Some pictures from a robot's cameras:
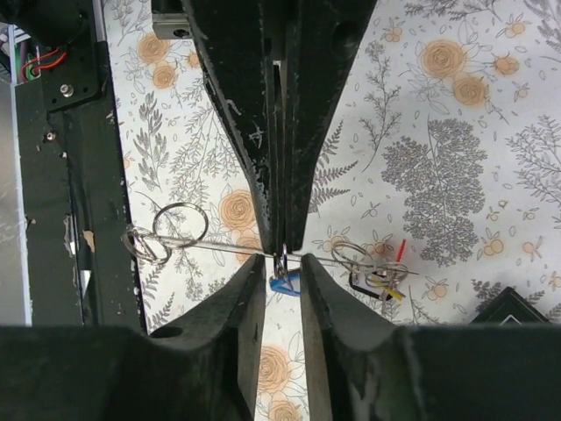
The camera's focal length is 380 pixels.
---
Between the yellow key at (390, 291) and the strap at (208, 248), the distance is 6.8 inches.
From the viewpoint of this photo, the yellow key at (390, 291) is 12.8 inches away.
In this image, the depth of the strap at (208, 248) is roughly 14.4 inches.
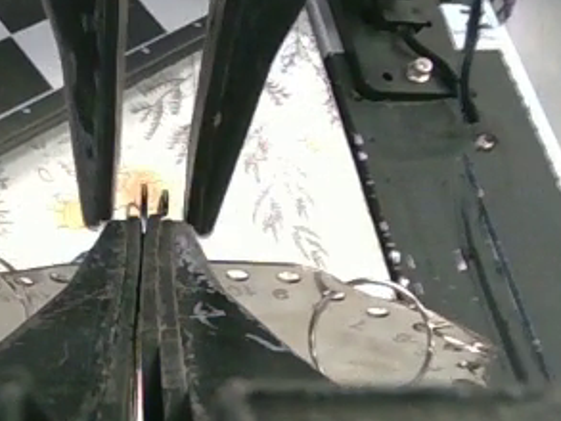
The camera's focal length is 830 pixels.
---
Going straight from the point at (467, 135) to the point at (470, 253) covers 3.0 inches.
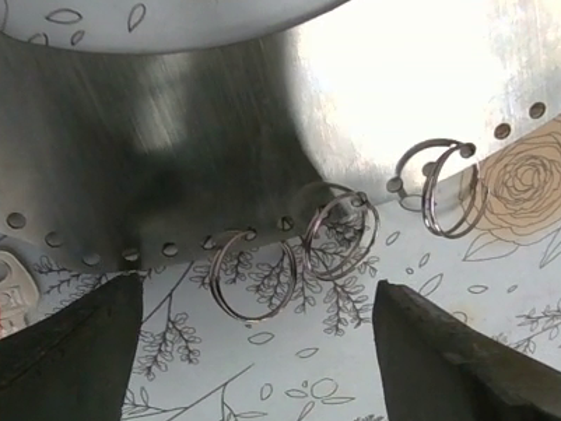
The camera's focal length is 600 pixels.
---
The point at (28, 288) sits 5.8 inches from the camera.
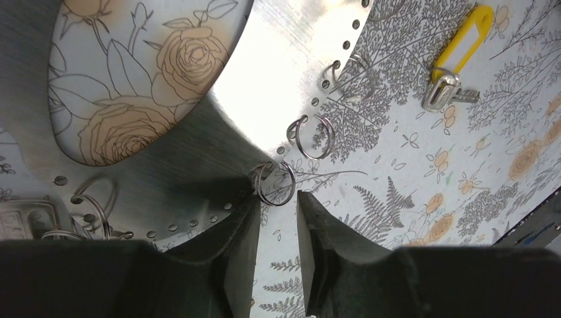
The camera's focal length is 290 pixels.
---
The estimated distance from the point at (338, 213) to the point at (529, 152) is 8.5 inches.
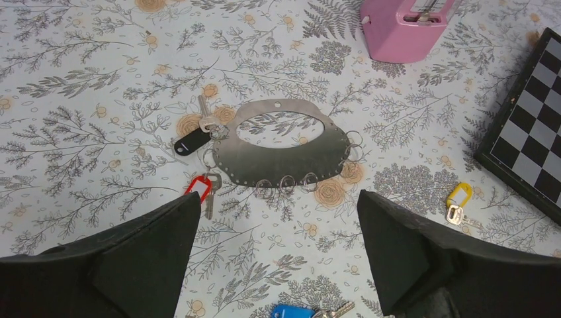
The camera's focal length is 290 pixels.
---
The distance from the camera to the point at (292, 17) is 16.7 inches.
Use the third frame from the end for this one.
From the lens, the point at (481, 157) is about 6.0 inches away.
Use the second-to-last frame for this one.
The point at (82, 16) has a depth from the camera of 3.5 inches.
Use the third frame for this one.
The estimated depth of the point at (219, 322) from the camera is 6.4 inches.
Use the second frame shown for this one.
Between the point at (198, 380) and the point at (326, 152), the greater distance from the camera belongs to the point at (326, 152).
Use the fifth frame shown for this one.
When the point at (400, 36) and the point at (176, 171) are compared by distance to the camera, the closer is the point at (176, 171).
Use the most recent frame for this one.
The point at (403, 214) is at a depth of 4.3 inches.
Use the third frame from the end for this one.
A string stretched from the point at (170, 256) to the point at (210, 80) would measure 1.8 inches.
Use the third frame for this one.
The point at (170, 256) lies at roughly 5.9 inches from the camera.
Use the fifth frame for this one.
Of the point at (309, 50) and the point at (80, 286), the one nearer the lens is the point at (80, 286).
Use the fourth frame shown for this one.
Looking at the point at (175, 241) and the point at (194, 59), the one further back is the point at (175, 241).
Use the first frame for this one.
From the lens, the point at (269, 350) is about 13.2 inches away.
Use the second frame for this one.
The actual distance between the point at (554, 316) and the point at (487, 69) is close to 6.1 inches.
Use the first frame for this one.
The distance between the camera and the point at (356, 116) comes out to 14.2 inches.
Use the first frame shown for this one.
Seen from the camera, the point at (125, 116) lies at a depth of 16.3 inches.
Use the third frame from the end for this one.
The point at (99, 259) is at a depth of 5.8 inches.
